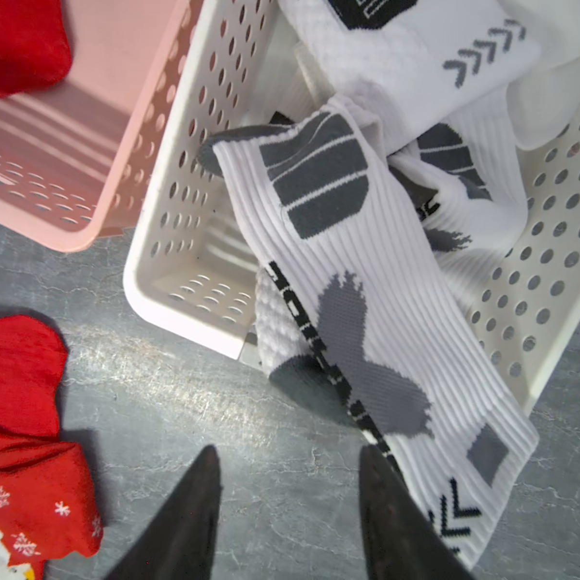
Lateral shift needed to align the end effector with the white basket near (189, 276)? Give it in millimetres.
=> left 63
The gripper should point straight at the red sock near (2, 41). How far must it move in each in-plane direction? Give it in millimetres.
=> left 185 / up 124
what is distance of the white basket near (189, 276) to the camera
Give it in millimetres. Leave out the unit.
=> 205
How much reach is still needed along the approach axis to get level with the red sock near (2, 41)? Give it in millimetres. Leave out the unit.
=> 186
